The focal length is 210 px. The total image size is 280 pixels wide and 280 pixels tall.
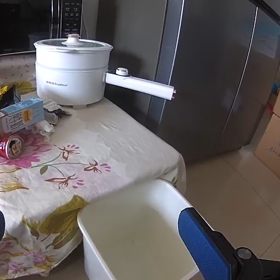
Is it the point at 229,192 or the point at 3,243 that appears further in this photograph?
the point at 229,192

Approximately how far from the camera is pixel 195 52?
1.931 feet

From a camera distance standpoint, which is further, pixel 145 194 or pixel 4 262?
pixel 145 194

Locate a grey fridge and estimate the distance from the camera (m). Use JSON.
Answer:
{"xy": [209, 47], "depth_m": 0.610}

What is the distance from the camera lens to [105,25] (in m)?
0.871

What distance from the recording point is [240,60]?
73.8cm

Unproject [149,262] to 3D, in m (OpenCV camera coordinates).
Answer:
(0.040, 0.333, 0.509)

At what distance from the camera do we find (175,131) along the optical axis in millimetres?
740

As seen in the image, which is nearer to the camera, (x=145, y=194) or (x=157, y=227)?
(x=145, y=194)

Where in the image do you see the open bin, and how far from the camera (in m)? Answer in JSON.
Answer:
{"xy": [136, 247], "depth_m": 0.538}

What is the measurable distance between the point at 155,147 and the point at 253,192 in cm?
73.2

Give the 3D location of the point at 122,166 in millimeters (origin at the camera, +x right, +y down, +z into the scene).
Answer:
(-33, 51, 402)

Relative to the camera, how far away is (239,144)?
1143 mm

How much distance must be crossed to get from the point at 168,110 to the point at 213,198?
0.428m

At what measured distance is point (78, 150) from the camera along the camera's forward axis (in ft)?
1.369

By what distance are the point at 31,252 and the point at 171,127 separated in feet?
1.856

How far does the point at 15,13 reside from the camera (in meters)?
0.507

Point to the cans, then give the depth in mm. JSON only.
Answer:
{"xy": [8, 145], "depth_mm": 322}

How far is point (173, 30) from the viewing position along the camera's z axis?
1.746 ft

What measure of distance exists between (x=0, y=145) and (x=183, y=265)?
48.1cm
